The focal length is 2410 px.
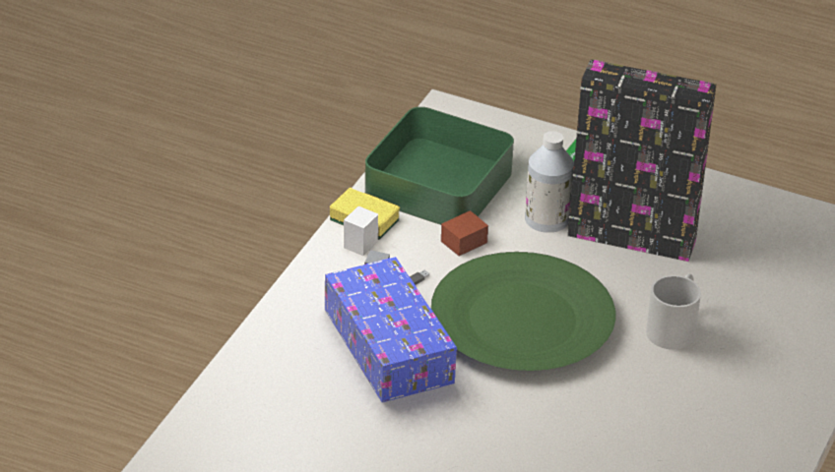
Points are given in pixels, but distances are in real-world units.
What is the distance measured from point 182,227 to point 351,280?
1444mm

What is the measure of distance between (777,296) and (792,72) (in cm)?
186.7

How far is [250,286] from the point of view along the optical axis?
469.5 cm

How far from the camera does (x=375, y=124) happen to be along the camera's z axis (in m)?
5.134

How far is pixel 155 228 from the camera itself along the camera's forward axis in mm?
4829

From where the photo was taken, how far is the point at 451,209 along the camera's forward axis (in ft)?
11.920

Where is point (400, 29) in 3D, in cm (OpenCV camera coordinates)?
(-3.9, -46.7, 542.6)

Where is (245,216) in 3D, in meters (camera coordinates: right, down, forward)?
(-0.347, -0.039, 4.868)

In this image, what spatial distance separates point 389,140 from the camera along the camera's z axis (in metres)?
3.743

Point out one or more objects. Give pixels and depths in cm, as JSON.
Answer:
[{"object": "plate", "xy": [524, 311], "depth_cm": 350.1}, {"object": "sponge", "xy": [366, 203], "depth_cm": 365.3}]

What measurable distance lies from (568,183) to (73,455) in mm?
1190

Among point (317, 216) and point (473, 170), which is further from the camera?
point (317, 216)

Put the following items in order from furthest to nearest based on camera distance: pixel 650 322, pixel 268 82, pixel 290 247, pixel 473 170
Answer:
pixel 268 82 → pixel 290 247 → pixel 473 170 → pixel 650 322

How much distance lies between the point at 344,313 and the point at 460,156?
483 mm

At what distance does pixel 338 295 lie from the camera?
3.417 meters

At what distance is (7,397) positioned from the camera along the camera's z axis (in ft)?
14.507

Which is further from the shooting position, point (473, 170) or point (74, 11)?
point (74, 11)

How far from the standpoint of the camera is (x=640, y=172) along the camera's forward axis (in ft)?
11.602
